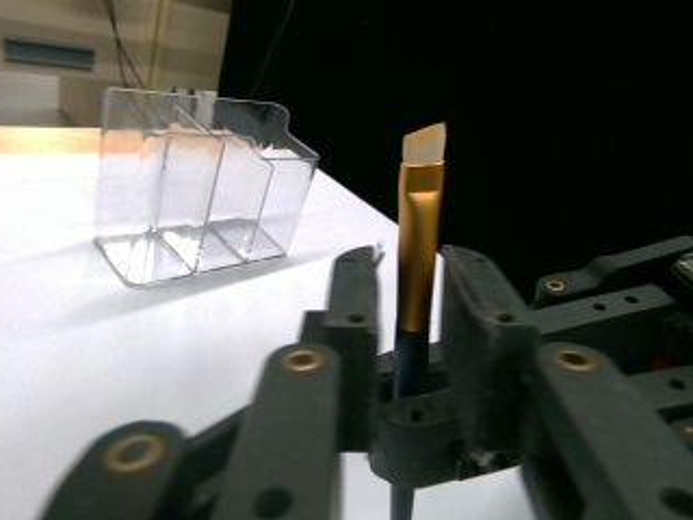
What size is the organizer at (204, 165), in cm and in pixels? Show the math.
Actual span ≈ 13.1 cm
Edges: (98, 186), (306, 192)
Span in pixels = √((306 − 98)² + (192 − 186)²) = 208 px
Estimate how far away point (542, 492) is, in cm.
6.8
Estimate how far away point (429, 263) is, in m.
0.086
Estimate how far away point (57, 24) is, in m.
1.194
